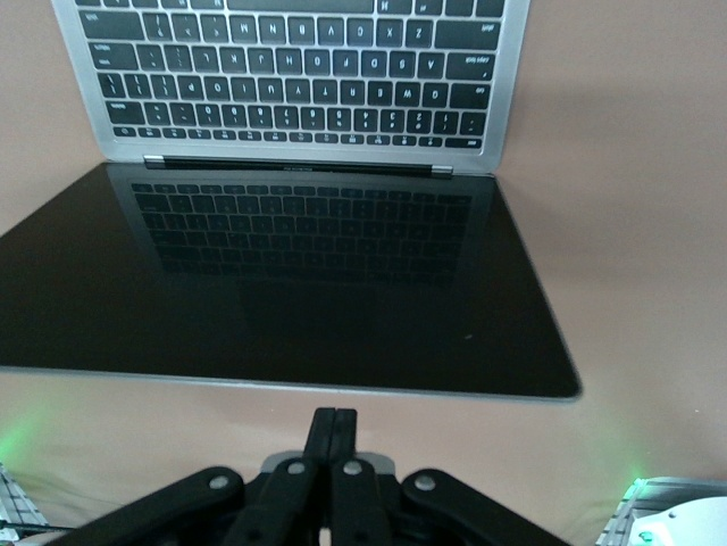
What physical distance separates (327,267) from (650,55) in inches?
10.18

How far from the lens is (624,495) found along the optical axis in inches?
21.85

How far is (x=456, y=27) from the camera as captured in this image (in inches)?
10.93

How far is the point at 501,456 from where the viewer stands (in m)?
0.521

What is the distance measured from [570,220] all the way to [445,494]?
1.004 feet

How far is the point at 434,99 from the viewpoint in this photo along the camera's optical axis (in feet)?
0.991

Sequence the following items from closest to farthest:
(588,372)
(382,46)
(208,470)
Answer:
(208,470), (382,46), (588,372)

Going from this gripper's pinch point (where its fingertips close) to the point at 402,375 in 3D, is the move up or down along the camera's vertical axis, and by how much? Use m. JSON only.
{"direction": "up", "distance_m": 0.020}

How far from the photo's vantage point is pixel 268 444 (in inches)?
20.63

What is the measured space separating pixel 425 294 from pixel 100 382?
42.9 cm

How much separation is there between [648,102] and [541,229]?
0.371 feet

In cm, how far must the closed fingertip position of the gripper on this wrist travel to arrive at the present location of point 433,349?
5.2

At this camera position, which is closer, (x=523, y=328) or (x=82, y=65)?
(x=523, y=328)

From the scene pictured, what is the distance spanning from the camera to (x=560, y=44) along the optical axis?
28.7 centimetres

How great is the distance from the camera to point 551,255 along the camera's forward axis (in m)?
0.373

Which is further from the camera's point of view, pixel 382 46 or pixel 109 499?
pixel 109 499

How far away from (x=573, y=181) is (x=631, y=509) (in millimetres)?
482

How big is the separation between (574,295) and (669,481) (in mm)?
332

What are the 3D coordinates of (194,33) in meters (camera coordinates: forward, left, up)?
(0.286, 0.112, 0.158)

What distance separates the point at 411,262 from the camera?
23.6cm

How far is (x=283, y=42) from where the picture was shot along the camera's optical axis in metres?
0.287

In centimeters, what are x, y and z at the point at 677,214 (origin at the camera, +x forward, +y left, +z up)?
(34.8, -24.9, 4.8)

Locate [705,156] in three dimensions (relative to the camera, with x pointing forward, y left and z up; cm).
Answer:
(32.3, -25.2, 8.8)

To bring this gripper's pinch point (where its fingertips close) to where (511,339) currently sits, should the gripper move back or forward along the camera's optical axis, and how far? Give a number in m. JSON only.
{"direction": "forward", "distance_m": 0.025}

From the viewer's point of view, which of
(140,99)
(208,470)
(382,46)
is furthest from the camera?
(140,99)

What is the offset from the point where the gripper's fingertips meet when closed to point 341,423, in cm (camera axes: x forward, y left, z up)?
(-1.9, -0.3, 1.1)

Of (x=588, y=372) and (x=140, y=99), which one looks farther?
(x=588, y=372)
